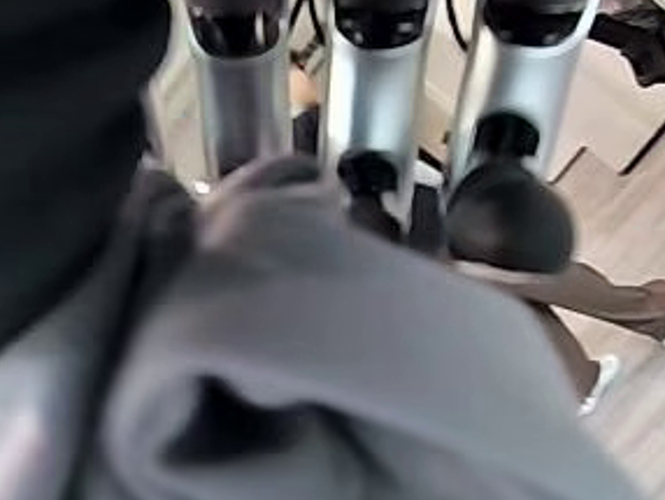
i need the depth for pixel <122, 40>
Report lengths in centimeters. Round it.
The depth is 6 cm.
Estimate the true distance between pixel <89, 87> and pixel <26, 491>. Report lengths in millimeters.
They're about 35 mm apart.
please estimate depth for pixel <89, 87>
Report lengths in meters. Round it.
The camera is 0.06 m from pixel <89, 87>.
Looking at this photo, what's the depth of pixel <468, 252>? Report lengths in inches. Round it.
Estimated at 4 in.
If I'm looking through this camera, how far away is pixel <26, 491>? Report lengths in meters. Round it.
The camera is 0.06 m from pixel <26, 491>.
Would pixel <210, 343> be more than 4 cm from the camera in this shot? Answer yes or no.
Yes.
